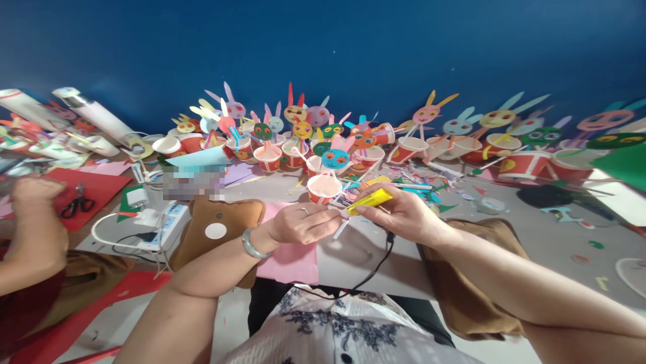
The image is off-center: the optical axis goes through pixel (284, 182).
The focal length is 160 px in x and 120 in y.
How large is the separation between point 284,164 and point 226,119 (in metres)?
0.22

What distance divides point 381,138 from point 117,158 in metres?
0.85

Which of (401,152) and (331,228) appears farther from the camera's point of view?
(401,152)

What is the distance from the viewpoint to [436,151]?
1.466 ft

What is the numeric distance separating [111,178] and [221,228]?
1.561 ft

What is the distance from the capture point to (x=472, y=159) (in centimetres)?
48.1

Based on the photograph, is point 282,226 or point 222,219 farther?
point 222,219

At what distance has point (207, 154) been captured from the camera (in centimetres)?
44.8

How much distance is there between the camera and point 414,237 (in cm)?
19.2

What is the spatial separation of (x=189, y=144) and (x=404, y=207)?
0.57m

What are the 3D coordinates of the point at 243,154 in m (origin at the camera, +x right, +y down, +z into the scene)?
(-0.120, -0.108, 0.475)

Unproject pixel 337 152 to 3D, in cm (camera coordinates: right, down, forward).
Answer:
(10.6, -7.7, 31.8)

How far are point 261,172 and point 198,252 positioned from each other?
11.74 inches

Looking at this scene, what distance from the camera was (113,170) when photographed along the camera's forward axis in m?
0.52

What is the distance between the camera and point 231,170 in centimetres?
49.7

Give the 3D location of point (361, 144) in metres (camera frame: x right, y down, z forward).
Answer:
(0.176, -0.114, 0.367)

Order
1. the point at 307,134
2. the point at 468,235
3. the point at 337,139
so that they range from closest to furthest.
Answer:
1. the point at 468,235
2. the point at 337,139
3. the point at 307,134

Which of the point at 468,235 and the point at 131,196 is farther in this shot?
the point at 131,196

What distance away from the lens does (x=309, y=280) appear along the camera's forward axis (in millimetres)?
295

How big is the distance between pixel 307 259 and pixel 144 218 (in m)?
0.34

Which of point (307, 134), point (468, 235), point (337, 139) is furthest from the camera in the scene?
point (307, 134)

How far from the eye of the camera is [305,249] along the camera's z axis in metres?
0.33

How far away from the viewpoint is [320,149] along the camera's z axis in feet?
1.21
